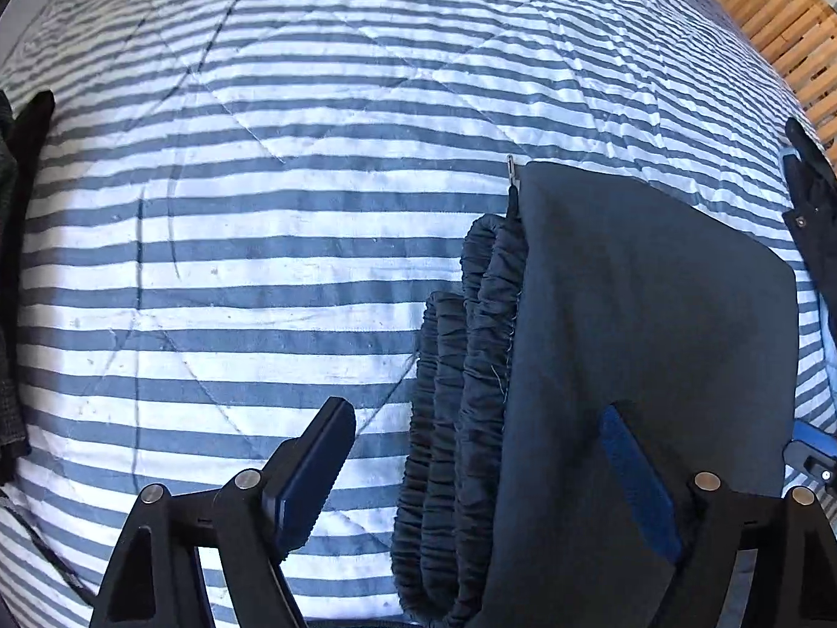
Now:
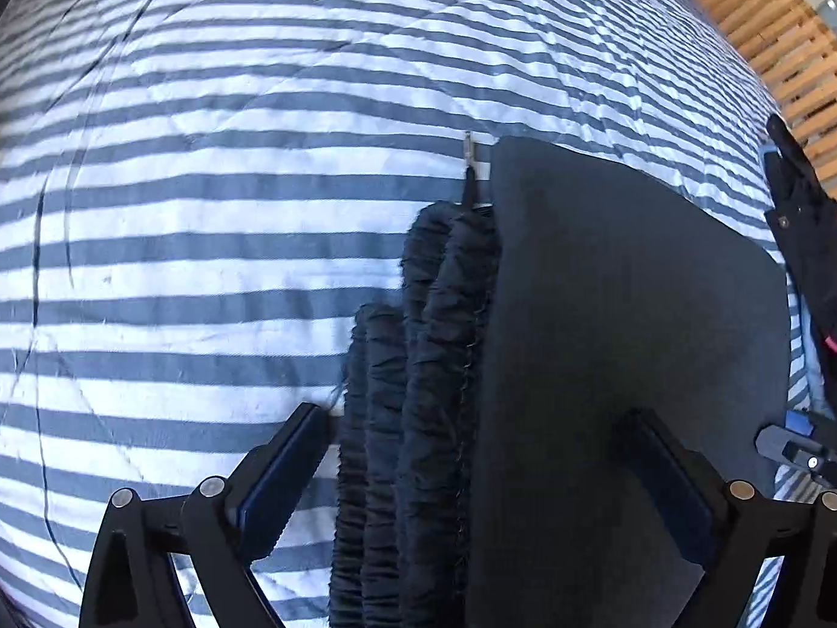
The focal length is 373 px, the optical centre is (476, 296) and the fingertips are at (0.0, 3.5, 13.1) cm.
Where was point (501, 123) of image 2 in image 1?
[537, 146]
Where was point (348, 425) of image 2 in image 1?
[420, 384]
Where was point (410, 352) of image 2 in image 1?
[469, 324]
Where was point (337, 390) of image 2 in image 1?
[412, 358]
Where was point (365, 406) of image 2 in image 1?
[434, 367]
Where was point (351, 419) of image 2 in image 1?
[423, 380]
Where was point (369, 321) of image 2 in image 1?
[438, 303]
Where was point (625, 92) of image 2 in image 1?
[645, 110]
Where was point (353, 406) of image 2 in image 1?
[424, 369]
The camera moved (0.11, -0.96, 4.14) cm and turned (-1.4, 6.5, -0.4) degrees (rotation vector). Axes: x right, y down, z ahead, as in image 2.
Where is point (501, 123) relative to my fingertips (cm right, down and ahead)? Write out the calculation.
Match in image 1: (537, 146)
Lens distortion: too large to triangulate
Depth by eye ≈ 18.5 cm
Right of the camera ≈ 1.4 cm
Down from the camera ≈ -9.3 cm
From the fingertips = (right, down, depth) − fingertips = (1.4, -9.3, 18.5) − (0.0, 3.5, 13.1) = (1.4, -12.8, 5.4) cm
Between the fingers? no
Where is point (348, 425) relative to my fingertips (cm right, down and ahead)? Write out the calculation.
Match in image 1: (420, 384)
Lens distortion: too large to triangulate
Depth by eye ≈ 11.4 cm
Right of the camera ≈ -4.2 cm
Down from the camera ≈ 4.3 cm
From the fingertips = (right, down, depth) − fingertips = (-4.2, 4.3, 11.4) − (0.0, 3.5, 13.1) = (-4.2, 0.8, -1.7) cm
Between the fingers? maybe
